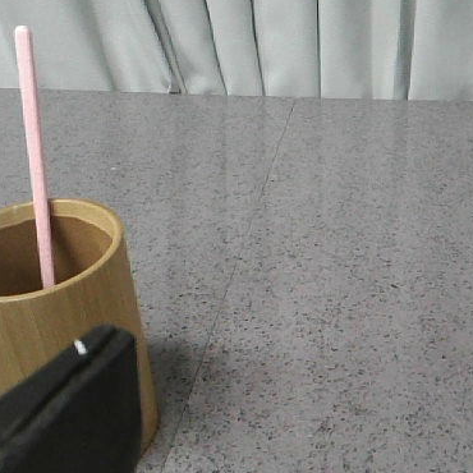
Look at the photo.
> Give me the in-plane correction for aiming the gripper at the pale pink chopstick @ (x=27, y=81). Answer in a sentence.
Move 152 mm to the left and 12 mm up.
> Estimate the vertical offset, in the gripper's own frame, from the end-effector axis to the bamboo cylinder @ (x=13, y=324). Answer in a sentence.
The gripper's vertical error to the bamboo cylinder @ (x=13, y=324), expressed in its own frame, is 75 mm down.
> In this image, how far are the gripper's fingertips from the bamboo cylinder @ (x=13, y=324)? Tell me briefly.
203 mm in a straight line.
